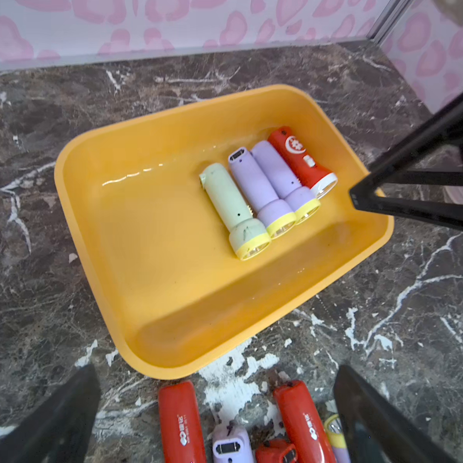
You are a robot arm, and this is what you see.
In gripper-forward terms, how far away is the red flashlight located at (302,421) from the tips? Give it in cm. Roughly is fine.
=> 8 cm
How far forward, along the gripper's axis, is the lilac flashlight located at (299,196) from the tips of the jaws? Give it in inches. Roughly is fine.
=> 10 in
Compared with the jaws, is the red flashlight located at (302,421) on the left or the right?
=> right
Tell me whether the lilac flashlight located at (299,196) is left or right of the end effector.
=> right
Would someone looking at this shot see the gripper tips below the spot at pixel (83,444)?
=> no
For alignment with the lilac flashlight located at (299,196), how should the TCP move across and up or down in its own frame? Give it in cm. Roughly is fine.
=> right by 11 cm; down by 3 cm
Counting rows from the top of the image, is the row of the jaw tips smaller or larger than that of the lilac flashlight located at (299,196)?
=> larger
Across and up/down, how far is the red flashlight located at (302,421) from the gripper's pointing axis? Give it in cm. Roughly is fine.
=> right by 8 cm; down by 18 cm
